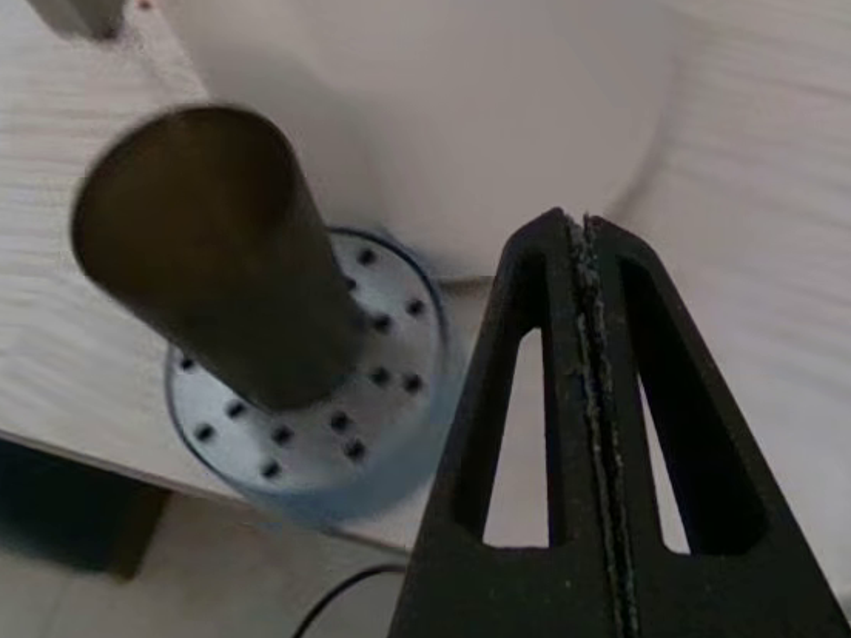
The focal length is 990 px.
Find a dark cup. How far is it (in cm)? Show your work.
Position in the image: (195, 236)
Endpoints: (112, 147), (361, 342)
Span in pixels = √((361 − 112)² + (342 − 147)²) = 316 px
True span ≈ 11.4 cm
Depth = focal length × true span / span in pixels = 990 × 11.4 / 316 = 35.7 cm
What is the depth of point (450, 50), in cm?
31.7
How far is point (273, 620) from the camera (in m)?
1.128
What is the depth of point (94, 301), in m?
0.493
